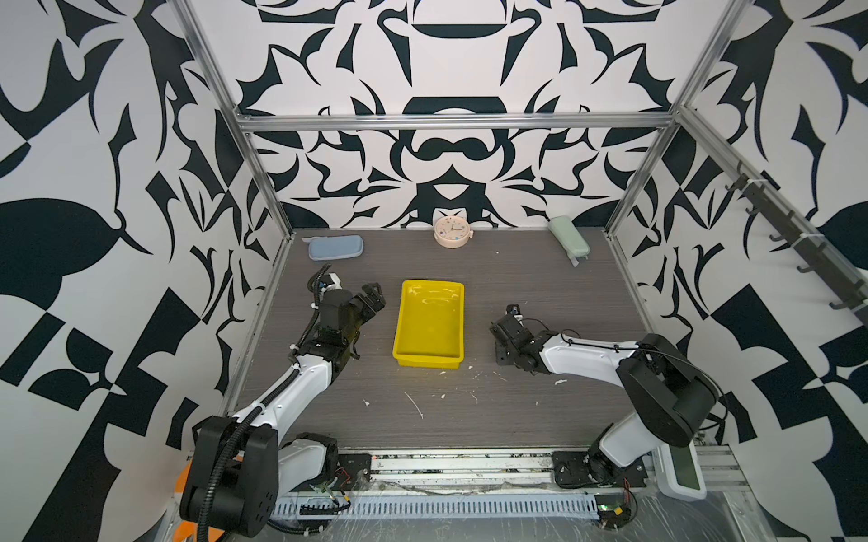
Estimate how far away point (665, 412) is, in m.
0.447
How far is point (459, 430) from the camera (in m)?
0.814
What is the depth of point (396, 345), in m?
0.875
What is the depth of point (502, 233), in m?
1.244
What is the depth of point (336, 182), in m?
1.135
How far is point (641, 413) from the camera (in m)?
0.486
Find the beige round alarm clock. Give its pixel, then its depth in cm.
(451, 232), 119.9 cm
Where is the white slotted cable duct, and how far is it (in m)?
(423, 505), 0.718 m
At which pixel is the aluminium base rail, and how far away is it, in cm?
(520, 473), 76.3 cm
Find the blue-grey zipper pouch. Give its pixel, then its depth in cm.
(319, 248), 115.2 cm
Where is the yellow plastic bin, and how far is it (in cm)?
(428, 328), 97.8 cm
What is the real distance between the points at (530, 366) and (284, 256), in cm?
93.4
